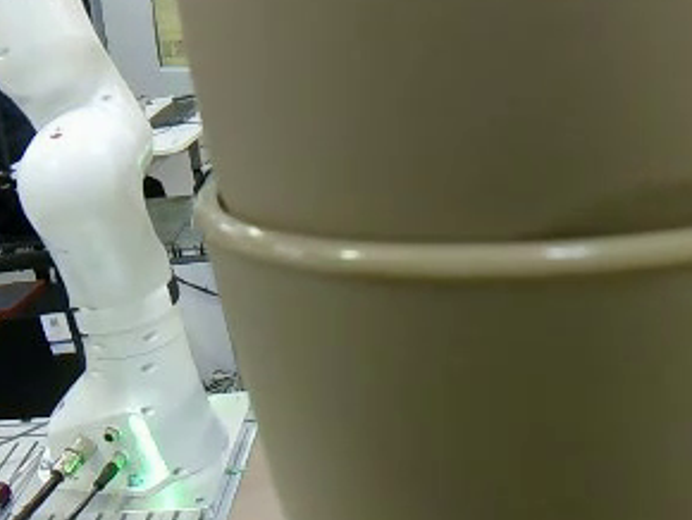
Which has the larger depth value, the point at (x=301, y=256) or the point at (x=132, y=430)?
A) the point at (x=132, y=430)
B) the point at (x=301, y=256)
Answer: A)
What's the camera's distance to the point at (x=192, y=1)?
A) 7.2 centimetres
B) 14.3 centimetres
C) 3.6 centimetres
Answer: A)
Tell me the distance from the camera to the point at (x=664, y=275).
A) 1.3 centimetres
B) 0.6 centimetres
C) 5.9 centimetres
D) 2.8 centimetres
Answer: C)
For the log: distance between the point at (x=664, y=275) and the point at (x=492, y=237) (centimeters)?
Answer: 1.3 centimetres
